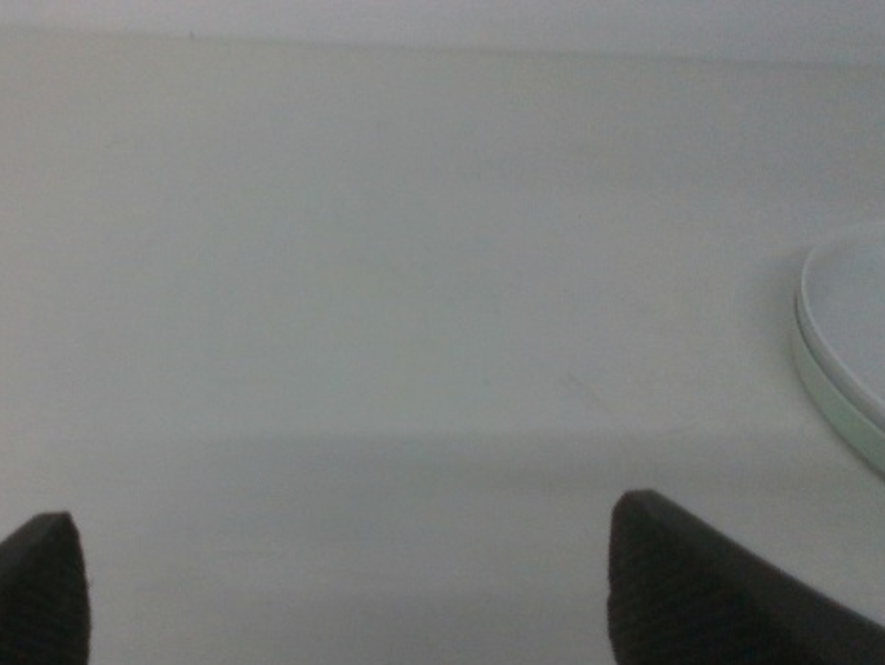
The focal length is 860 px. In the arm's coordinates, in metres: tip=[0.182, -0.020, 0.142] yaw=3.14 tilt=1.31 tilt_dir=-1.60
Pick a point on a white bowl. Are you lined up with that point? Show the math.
White bowl: at (884, 315)
Going straight down, the gripper lands: below the image
Gap right in the image ≈ 0.249 m
Gap up in the image ≈ 0.225 m
Image right, in the arm's axes = (cos(yaw), sin(yaw)) = (cos(3.14), sin(3.14)) = (-1.000, 0.002)
Image up, in the arm's axes = (-sin(yaw), cos(yaw)) = (-0.002, -1.000)
Move = gap right × image right + gap up × image up = 0.249 × (-1.000, 0.002) + 0.225 × (-0.002, -1.000) = (-0.249, -0.225) m
New position = tip + move = (0.182, -0.020) + (-0.249, -0.225) = (-0.067, -0.245) m
Distance to move = √((-0.249)² + (-0.225)²) = 0.336 m
Lined up (within 0.02 m)? 0.336 ≥ 0.02, so no
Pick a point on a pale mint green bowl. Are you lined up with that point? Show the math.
Pale mint green bowl: at (845, 414)
Going straight down, the gripper lands: below the image
Gap right in the image ≈ 0.188 m
Gap up in the image ≈ 0.149 m
Image right, in the arm's axes = (cos(yaw), sin(yaw)) = (cos(3.14), sin(3.14)) = (-1.000, 0.002)
Image up, in the arm's axes = (-sin(yaw), cos(yaw)) = (-0.002, -1.000)
Move = gap right × image right + gap up × image up = 0.188 × (-1.000, 0.002) + 0.149 × (-0.002, -1.000) = (-0.188, -0.149) m
New position = tip + move = (0.182, -0.020) + (-0.188, -0.149) = (-0.006, -0.169) m
Distance to move = √((-0.188)² + (-0.149)²) = 0.240 m
Lined up (within 0.02 m)? 0.240 ≥ 0.02, so no
